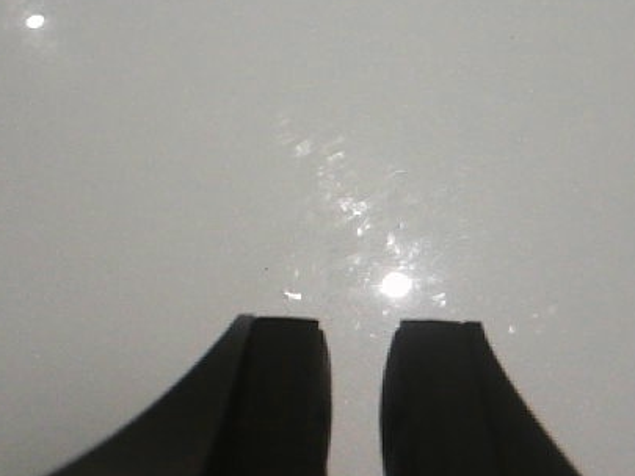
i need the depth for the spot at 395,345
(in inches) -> 4.3 in
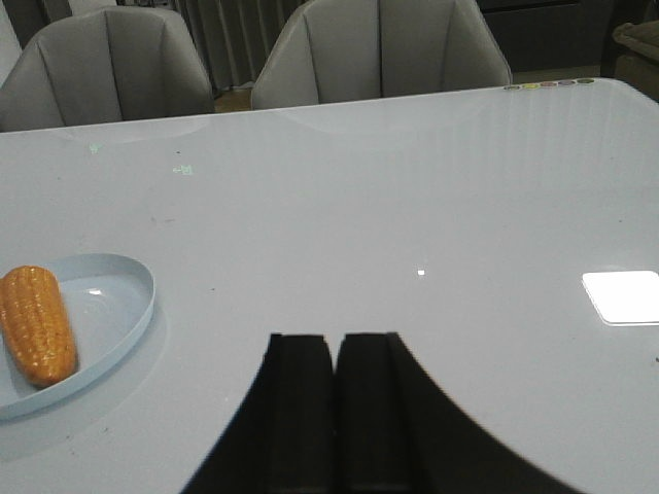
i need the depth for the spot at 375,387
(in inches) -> 3.7 in
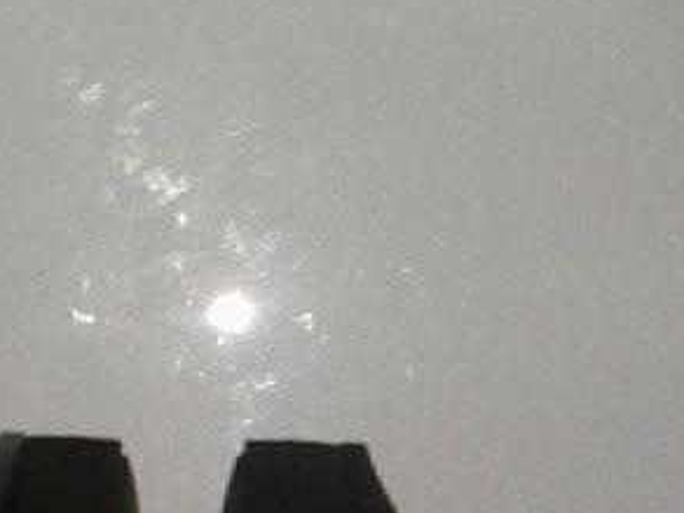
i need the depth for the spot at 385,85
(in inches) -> 16.5 in
